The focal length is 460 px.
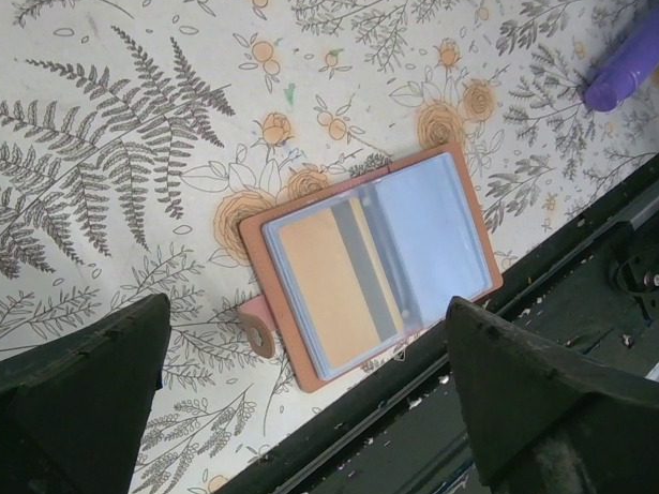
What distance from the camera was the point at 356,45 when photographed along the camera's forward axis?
0.283m

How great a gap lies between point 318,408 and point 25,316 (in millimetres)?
158

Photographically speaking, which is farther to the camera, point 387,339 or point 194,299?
point 387,339

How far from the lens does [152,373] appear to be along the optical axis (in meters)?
0.130

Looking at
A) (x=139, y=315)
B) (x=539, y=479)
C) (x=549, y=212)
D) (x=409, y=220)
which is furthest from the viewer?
(x=549, y=212)

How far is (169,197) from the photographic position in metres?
0.232

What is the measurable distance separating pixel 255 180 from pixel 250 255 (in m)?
0.041

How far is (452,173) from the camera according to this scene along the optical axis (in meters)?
0.298

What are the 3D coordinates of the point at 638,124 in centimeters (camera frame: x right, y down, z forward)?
(26.4, -10.5, 40.2)

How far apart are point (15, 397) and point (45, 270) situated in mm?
160

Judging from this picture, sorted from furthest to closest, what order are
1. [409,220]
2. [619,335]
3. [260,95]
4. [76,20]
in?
[619,335], [409,220], [260,95], [76,20]

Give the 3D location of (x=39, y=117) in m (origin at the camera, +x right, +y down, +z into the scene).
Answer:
(-0.135, -0.060, 0.207)

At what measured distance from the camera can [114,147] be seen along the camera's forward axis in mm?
221

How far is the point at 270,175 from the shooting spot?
0.256m

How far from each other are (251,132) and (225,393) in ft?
0.465

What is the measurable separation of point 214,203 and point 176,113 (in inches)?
1.97

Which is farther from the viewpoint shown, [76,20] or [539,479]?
[76,20]

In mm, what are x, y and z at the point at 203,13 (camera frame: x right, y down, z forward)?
(-68, -125, 242)

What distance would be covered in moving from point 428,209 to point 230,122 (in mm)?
130

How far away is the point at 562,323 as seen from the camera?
352 millimetres

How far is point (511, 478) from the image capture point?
100 mm

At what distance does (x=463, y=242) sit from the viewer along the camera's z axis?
0.300m

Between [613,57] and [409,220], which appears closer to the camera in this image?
[409,220]
